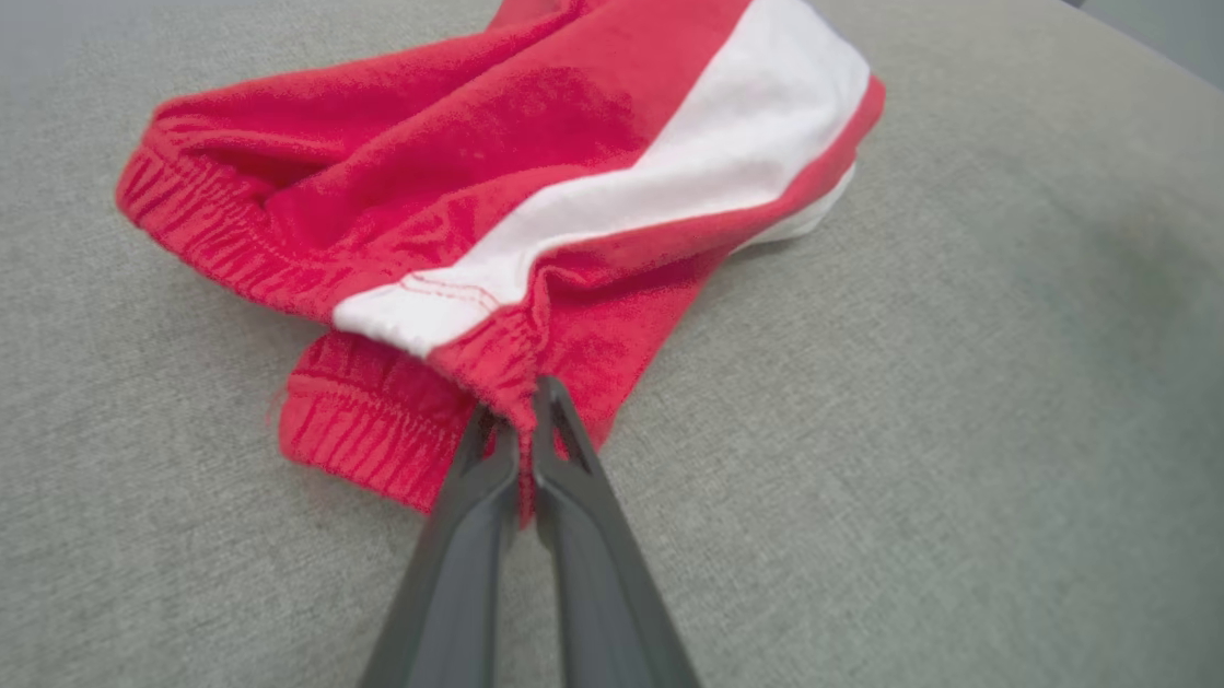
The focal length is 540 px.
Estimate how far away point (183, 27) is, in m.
0.242
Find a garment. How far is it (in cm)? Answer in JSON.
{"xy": [479, 196], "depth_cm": 11.7}
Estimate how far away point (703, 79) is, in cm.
12.9
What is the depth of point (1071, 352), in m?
0.180
